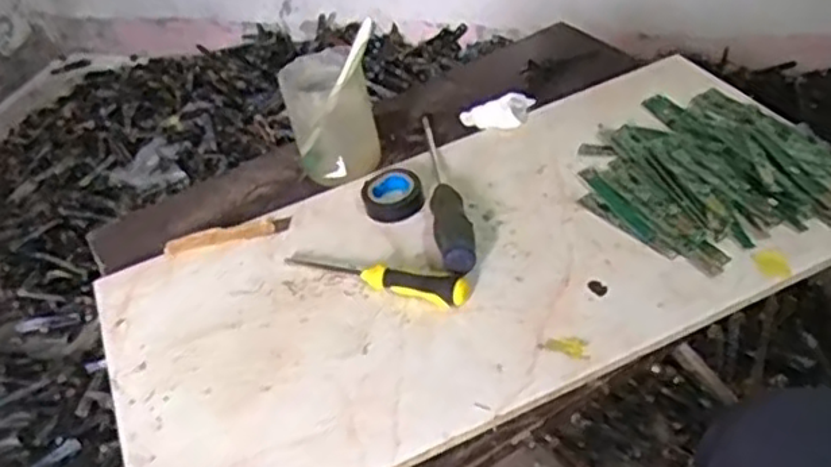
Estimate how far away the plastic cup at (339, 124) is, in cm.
74.4
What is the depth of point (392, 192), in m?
0.704
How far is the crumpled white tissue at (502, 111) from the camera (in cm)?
76.9
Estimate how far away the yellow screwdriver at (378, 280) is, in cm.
63.9
